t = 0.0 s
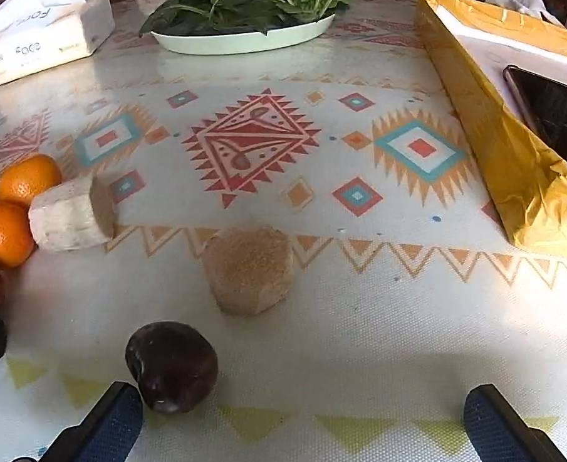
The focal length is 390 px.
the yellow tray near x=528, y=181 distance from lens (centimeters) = 13.1
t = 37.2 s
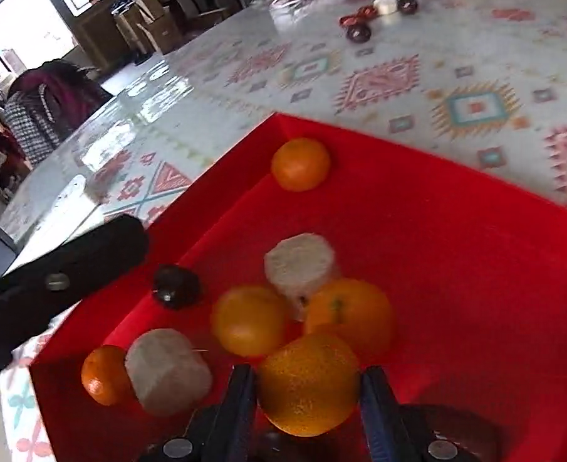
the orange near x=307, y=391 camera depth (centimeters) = 10.4
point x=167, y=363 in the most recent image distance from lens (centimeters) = 15.5
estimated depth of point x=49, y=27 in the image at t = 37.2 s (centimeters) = 362.0
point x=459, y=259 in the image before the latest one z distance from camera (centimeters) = 14.4
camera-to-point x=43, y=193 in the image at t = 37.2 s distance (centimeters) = 47.4
